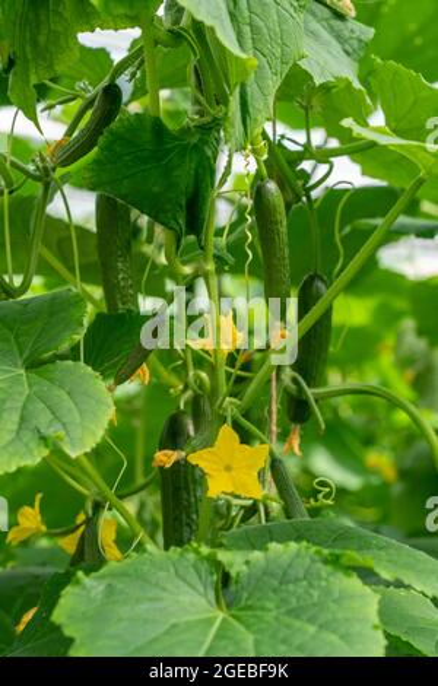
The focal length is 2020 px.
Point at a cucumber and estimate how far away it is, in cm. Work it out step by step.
Location: (311, 345)
Opposite edges: (301, 424), (319, 275)
Size in pixels = √((319 - 301)² + (424 - 275)²) = 150 px
True size ≈ 12.6 cm
Depth = focal length × true size / size in pixels = 2020 × 12.6 / 150 = 169.7 cm
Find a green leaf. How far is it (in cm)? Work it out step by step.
Location: (203, 626)
Opposite edges: (57, 609), (375, 609)
Size in pixels = 375 - 57 = 318 px
True size ≈ 20.5 cm
Depth = focal length × true size / size in pixels = 2020 × 20.5 / 318 = 130.2 cm
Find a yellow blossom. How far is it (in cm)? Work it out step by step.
Location: (231, 464)
Opposite edges: (200, 450), (262, 492)
Size in pixels = √((262 - 200)² + (492 - 450)²) = 75 px
True size ≈ 5.5 cm
Depth = focal length × true size / size in pixels = 2020 × 5.5 / 75 = 148.1 cm
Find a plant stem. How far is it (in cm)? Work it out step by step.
Location: (336, 285)
Opposite edges: (240, 410), (424, 177)
Size in pixels = √((424 - 240)² + (410 - 177)²) = 297 px
True size ≈ 23.7 cm
Depth = focal length × true size / size in pixels = 2020 × 23.7 / 297 = 161.2 cm
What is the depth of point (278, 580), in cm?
134.7
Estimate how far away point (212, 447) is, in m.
1.536
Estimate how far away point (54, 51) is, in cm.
153.0
